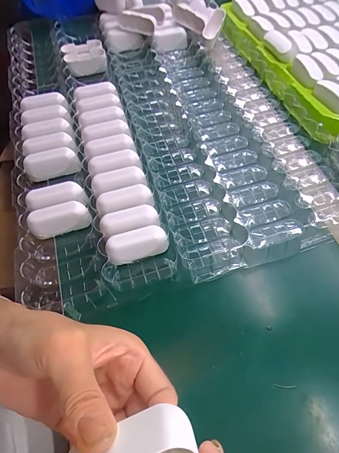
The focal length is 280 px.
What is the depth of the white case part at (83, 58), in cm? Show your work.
Edge pixels: (63, 60), (106, 53)
Physical span ≈ 7.2 cm
Apparent span = √((106 - 63)² + (60 - 53)²) = 44 px
Distance from the camera = focal length · physical span / apparent span = 280 · 7.2 / 44 = 45.8 cm
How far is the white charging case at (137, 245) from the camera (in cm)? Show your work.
Edge pixels: (106, 254), (167, 236)
Physical span ≈ 6.7 cm
Apparent span = √((167 - 106)² + (254 - 236)²) = 64 px
Distance from the camera = focal length · physical span / apparent span = 280 · 6.7 / 64 = 29.3 cm
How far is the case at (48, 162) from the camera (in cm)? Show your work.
Edge pixels: (23, 171), (78, 157)
Physical span ≈ 7.0 cm
Apparent span = √((78 - 23)² + (171 - 157)²) = 57 px
Distance from the camera = focal length · physical span / apparent span = 280 · 7.0 / 57 = 34.4 cm
